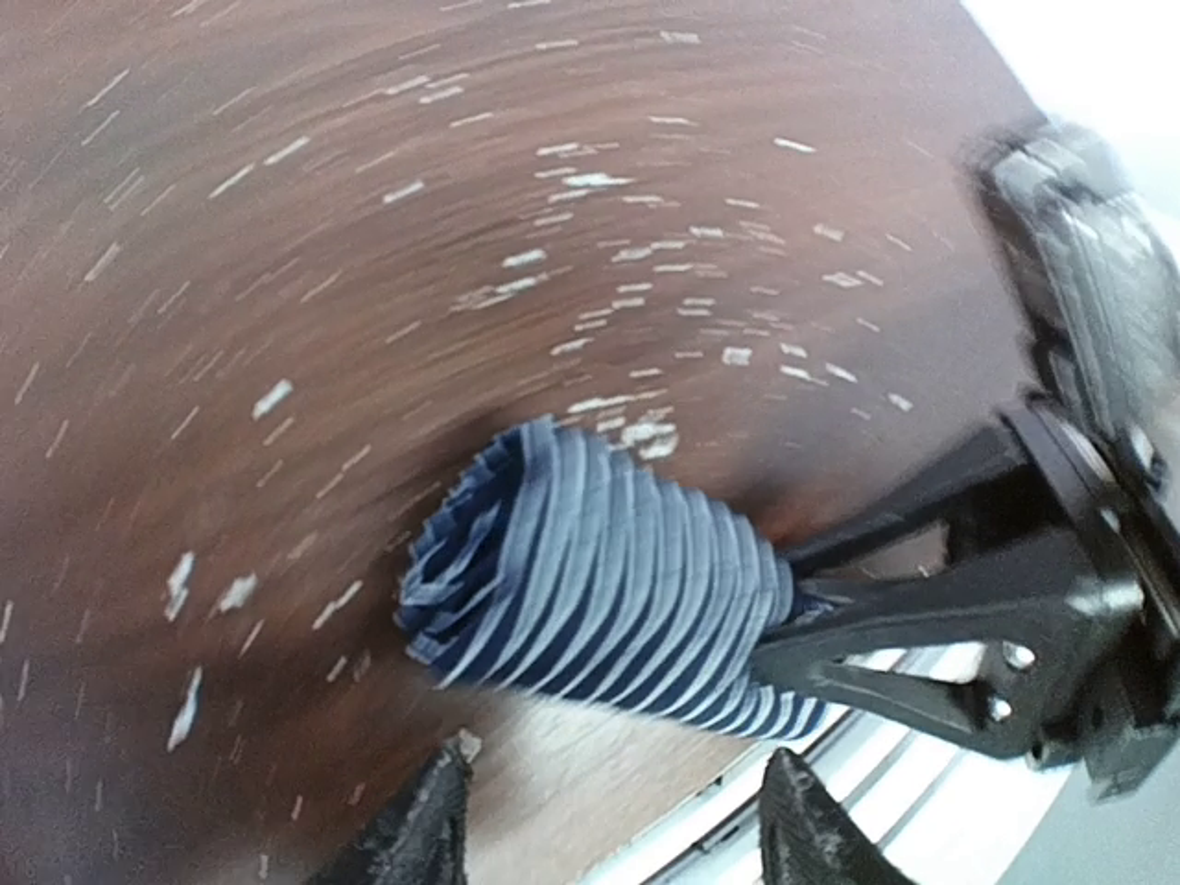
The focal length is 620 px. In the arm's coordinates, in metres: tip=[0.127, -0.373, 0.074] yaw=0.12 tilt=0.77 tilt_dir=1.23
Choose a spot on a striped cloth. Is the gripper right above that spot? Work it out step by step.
Striped cloth: at (572, 576)
Going straight down, the gripper lands at: (516, 713)
Gap right in the image ≈ -0.001 m
Gap up in the image ≈ 0.034 m
Image right, in the arm's axes = (cos(yaw), sin(yaw)) = (cos(0.12), sin(0.12)) = (0.993, 0.120)
Image up, in the arm's axes = (-sin(yaw), cos(yaw)) = (-0.120, 0.993)
Move = gap right * image right + gap up * image up = -0.001 * (0.993, 0.120) + 0.034 * (-0.120, 0.993) = (-0.005, 0.034) m
Target = tip + move = (0.127, -0.373) + (-0.005, 0.034) = (0.122, -0.339) m
Length of the move = sqrt((-0.005)^2 + 0.034^2) = 0.034 m
Lined up (within 0.02 m)? 0.034 >= 0.02, so no
